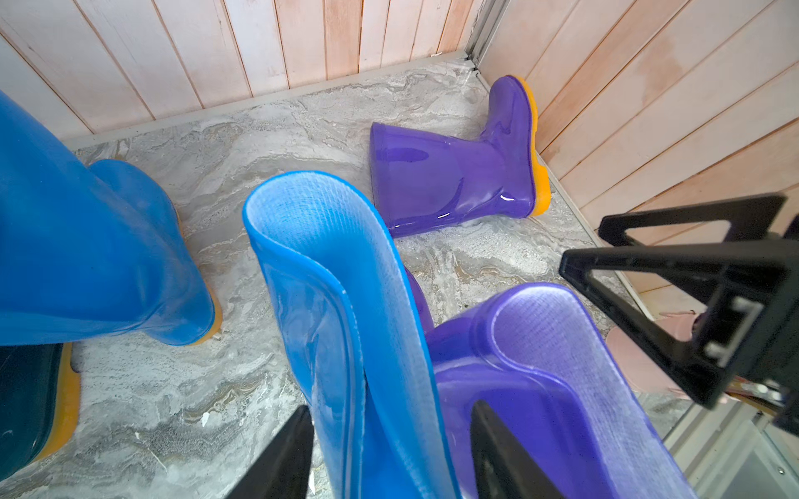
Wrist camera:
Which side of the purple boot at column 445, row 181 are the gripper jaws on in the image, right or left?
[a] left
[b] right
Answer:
[a]
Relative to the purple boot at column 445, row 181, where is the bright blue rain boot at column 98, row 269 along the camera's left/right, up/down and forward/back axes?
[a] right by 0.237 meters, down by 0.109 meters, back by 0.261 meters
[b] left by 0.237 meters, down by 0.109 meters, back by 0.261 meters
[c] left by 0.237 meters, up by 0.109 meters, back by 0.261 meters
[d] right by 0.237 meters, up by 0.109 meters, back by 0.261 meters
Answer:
[b]
